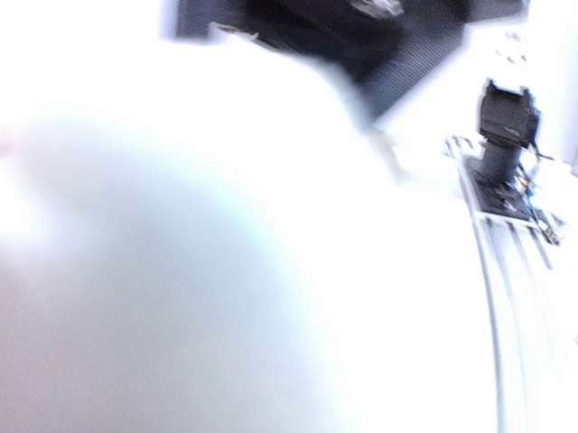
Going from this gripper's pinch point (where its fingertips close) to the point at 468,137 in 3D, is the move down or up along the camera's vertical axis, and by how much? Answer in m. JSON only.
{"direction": "up", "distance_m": 0.199}

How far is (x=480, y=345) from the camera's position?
17.9 centimetres

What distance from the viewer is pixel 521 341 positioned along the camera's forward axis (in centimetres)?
16.5

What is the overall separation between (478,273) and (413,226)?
0.092m

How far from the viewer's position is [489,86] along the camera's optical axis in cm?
32.5

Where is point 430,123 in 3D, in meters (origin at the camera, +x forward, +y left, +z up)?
(0.533, -0.287, 0.171)

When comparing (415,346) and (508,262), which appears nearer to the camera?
(415,346)

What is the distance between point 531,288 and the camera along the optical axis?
0.680ft

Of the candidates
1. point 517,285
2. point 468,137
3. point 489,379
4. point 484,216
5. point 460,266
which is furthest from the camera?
point 468,137

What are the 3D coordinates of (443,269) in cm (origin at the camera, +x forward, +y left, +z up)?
(25.6, -15.0, -5.3)

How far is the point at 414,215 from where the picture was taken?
1.111 ft

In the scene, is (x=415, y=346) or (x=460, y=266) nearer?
(x=415, y=346)

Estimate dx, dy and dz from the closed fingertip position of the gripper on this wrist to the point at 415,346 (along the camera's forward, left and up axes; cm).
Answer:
(9.4, -9.4, -4.1)

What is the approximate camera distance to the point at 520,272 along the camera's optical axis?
0.745 ft

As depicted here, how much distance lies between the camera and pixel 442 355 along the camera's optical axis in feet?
0.582

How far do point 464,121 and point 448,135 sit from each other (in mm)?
45

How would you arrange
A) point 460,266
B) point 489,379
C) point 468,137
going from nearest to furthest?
point 489,379
point 460,266
point 468,137

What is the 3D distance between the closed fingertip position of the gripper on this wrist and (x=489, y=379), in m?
0.164

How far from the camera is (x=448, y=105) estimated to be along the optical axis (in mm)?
505

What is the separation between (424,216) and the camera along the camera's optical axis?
1.103 feet

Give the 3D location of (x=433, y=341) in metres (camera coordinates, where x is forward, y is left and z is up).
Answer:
(0.189, -0.108, -0.093)

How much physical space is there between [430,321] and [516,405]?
94mm

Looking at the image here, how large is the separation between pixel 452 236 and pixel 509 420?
0.210 meters

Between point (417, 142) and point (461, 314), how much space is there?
1.426 ft

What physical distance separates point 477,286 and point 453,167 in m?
0.304

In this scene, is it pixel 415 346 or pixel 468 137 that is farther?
pixel 468 137
